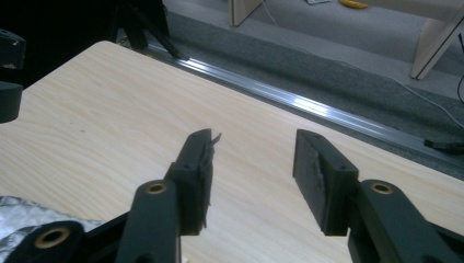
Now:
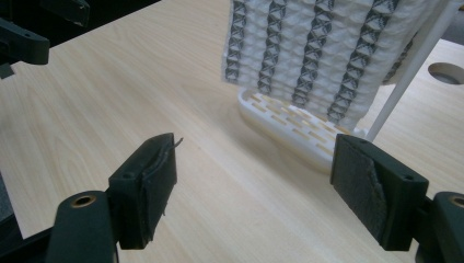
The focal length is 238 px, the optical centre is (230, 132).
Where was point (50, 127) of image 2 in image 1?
out of view
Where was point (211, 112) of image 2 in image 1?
out of view
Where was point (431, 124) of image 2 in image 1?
[296, 250]
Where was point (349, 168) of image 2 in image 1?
on the gripper
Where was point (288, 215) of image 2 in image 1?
out of view
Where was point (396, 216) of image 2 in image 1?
on the gripper
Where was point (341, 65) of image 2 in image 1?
out of view
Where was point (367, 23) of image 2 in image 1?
out of view
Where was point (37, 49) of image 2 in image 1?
moved
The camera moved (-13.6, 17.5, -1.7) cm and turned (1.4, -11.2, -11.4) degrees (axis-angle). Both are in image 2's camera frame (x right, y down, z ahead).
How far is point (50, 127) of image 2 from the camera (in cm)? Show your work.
In image 1: out of view, so can't triangulate
Depth by eye ≈ 32.3 cm
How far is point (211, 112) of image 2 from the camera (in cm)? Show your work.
In image 1: out of view, so can't triangulate
Depth by eye ≈ 31.6 cm
